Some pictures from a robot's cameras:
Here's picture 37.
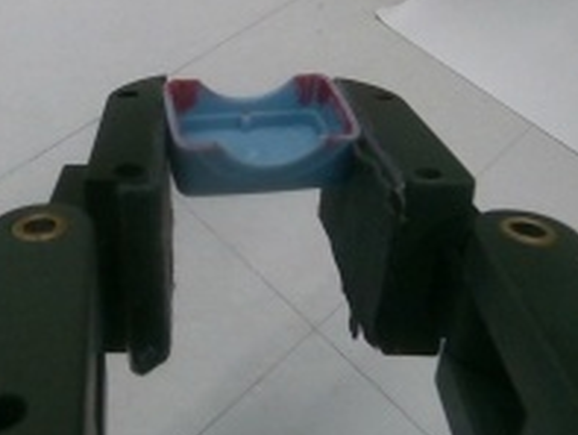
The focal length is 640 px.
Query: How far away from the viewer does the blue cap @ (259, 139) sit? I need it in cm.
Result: 8.0 cm
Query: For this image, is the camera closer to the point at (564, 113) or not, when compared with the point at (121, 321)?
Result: No
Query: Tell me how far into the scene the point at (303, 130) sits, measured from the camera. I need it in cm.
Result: 8.2 cm
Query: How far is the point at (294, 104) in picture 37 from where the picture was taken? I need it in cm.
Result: 8.2 cm
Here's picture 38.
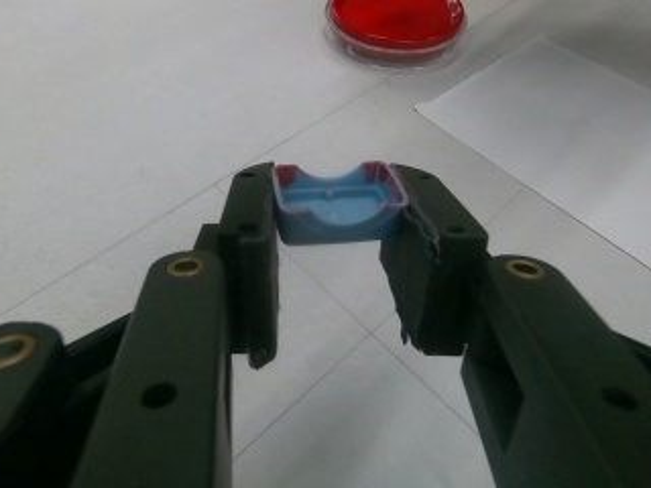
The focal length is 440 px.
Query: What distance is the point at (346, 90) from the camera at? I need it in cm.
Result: 23.1 cm
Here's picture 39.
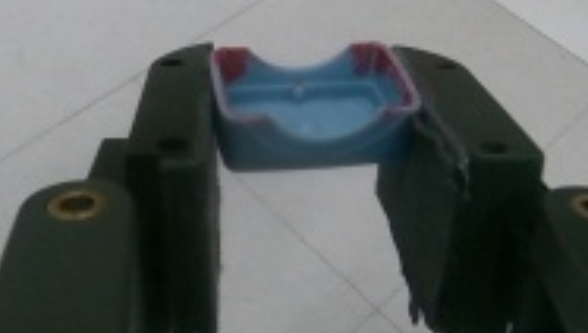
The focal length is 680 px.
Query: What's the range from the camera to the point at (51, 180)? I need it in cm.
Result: 16.9 cm
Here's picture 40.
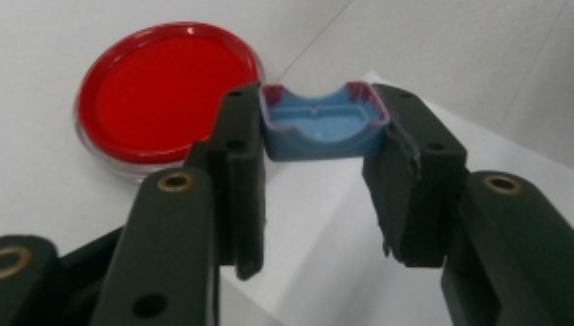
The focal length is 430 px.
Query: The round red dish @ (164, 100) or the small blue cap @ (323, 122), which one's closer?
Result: The small blue cap
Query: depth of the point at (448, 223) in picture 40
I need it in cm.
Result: 6.6 cm
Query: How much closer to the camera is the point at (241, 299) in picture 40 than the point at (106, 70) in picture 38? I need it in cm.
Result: 9.1 cm
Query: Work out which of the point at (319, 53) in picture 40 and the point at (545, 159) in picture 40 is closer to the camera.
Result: The point at (545, 159) in picture 40
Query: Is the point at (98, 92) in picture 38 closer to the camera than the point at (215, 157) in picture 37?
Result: No
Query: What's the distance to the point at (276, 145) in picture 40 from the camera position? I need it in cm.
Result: 7.9 cm
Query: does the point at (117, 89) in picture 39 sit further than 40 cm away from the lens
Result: No
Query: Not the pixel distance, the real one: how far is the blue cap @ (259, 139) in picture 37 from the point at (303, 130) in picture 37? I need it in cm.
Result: 0.6 cm
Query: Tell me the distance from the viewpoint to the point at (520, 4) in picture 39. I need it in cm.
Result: 21.6 cm
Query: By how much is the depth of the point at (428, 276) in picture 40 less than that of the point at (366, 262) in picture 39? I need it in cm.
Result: 2.1 cm
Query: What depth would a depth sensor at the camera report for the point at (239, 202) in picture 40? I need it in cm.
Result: 7.2 cm
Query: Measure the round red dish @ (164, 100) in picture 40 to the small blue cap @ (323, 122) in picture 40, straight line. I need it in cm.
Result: 11.1 cm
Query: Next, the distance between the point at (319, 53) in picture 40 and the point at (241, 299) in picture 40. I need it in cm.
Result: 11.8 cm
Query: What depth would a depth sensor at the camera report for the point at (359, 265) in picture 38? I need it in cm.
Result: 17.1 cm
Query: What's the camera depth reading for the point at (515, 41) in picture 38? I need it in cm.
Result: 26.4 cm
